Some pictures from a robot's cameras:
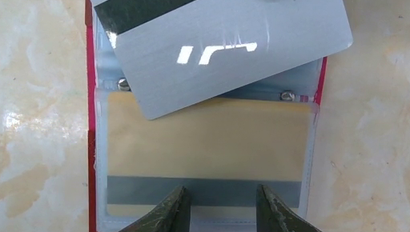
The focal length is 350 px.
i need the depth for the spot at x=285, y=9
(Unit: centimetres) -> 12.5
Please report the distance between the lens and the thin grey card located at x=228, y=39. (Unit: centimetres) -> 13.1
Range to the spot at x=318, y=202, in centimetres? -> 17.2
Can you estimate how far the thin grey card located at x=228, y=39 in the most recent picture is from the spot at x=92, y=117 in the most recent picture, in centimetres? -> 7.1
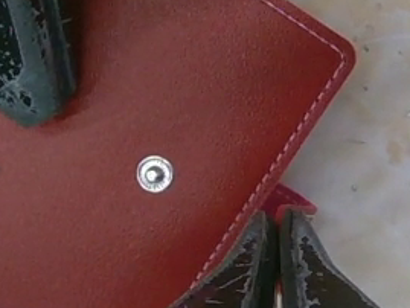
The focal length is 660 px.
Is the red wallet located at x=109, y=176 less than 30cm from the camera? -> yes
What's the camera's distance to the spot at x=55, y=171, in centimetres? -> 16.2
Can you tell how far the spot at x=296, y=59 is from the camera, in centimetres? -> 15.1
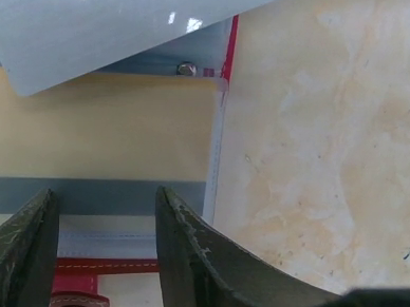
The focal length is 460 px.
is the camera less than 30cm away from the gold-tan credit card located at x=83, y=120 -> yes
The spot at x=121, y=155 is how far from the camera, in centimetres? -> 14.8
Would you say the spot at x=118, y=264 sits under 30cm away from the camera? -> yes
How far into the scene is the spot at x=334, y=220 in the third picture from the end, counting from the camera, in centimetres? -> 17.5
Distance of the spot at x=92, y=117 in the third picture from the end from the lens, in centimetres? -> 15.8
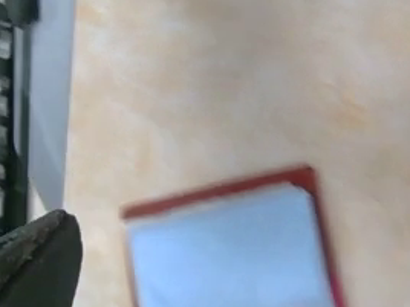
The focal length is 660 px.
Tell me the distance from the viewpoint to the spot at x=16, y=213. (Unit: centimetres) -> 37.9
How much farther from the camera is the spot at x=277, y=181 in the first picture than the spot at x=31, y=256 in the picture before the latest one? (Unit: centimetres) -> 6.2
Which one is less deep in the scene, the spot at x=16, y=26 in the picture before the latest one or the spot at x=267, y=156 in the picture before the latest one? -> spot at x=16, y=26 in the picture before the latest one
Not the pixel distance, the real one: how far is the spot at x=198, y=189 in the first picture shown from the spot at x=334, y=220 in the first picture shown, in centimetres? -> 7.9
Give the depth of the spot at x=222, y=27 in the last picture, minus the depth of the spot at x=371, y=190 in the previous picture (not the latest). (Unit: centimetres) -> 16.4
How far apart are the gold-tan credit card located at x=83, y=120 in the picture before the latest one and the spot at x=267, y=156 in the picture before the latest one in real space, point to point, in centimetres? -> 7.6
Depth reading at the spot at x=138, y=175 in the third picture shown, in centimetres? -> 15.1
